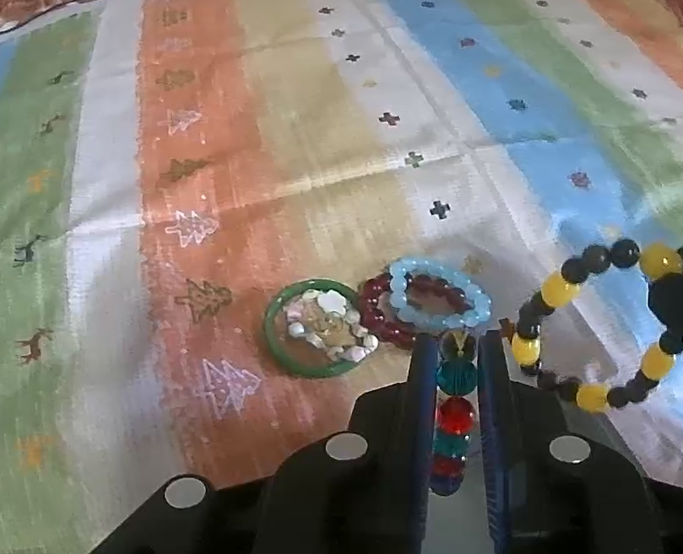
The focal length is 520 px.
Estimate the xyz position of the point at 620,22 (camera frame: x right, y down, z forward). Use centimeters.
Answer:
(41.1, -38.7, 63.2)

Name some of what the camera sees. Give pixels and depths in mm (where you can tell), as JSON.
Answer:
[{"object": "striped cloth", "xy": [295, 139], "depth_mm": 447}, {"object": "yellow-and-black bead bracelet", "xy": [595, 325]}]

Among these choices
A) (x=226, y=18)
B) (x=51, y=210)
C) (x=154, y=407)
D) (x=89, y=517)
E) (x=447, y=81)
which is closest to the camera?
(x=89, y=517)

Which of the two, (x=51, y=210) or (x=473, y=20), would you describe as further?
(x=473, y=20)

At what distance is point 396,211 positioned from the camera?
400mm

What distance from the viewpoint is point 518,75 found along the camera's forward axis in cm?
51.9

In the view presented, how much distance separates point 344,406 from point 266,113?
0.935ft

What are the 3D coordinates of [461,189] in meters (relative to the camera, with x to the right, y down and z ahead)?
(0.098, -0.072, 0.412)

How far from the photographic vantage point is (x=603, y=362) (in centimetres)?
31.7

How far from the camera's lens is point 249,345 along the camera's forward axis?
336 mm

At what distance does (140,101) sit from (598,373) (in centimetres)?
47.2

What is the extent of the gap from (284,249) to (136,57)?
32.3cm

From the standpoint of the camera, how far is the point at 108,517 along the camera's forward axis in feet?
0.854

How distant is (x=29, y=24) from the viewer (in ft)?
1.893

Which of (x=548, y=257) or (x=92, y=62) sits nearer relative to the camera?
(x=548, y=257)

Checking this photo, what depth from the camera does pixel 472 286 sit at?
359 mm

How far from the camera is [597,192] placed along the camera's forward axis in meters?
0.418

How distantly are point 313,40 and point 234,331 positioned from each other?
1.188 ft
